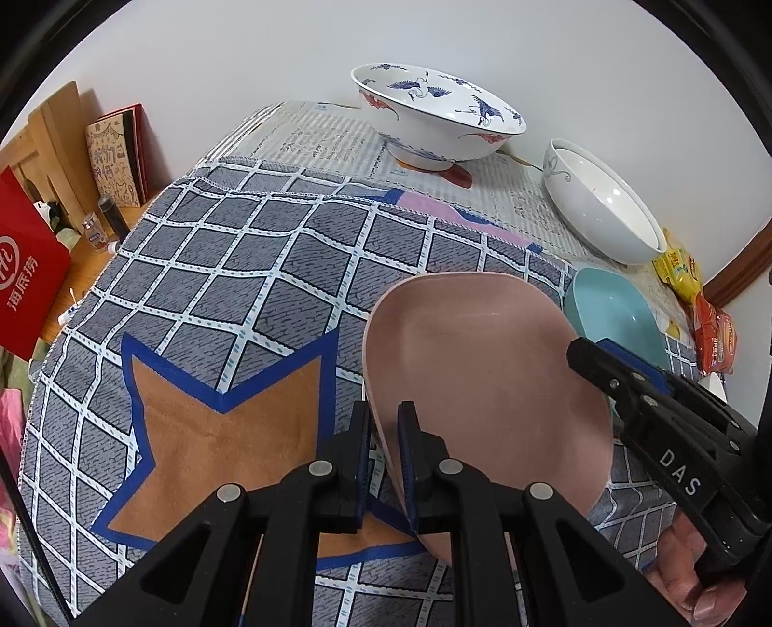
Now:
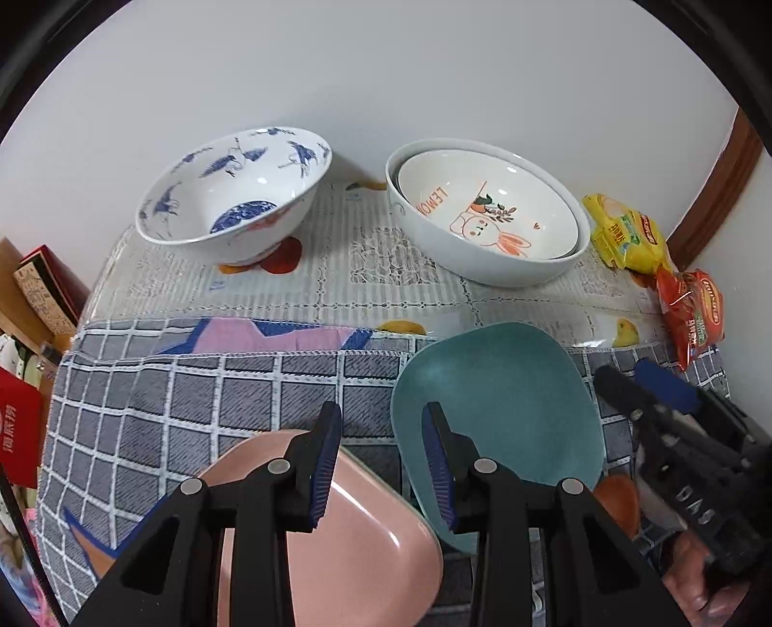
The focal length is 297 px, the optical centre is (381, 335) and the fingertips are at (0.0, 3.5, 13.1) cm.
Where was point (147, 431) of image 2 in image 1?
[327, 256]
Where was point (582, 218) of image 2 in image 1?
[661, 235]
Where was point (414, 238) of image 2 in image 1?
[566, 202]
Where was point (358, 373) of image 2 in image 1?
[537, 270]
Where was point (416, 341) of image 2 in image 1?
[568, 266]
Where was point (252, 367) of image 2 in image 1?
[462, 234]
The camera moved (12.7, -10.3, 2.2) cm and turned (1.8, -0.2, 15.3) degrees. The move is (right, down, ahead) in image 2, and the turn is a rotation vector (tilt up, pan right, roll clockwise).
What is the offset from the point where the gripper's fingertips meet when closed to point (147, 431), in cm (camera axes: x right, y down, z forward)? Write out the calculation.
Match in image 1: (327, 256)
Lens distortion: too large to triangulate
Estimated depth ≈ 15.8 cm
Right of the camera ≈ -17.1 cm
Down from the camera ≈ 7.0 cm
Offset = (right, down, depth) - fingertips = (-17.1, 7.0, 15.8) - (0.0, 3.5, 13.1) = (-17.1, 3.5, 2.7) cm
Is that point where the fingertips would close? no
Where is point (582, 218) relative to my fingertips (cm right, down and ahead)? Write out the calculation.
Match in image 1: (661, 235)
Lens distortion: too large to triangulate
Estimated depth ≈ 22.4 cm
Right of the camera ≈ 19.6 cm
Down from the camera ≈ -11.5 cm
Offset = (right, down, depth) - fingertips = (19.6, -11.5, 22.4) - (0.0, 3.5, 13.1) = (19.6, -15.0, 9.3) cm
Is that point where the fingertips would close? no
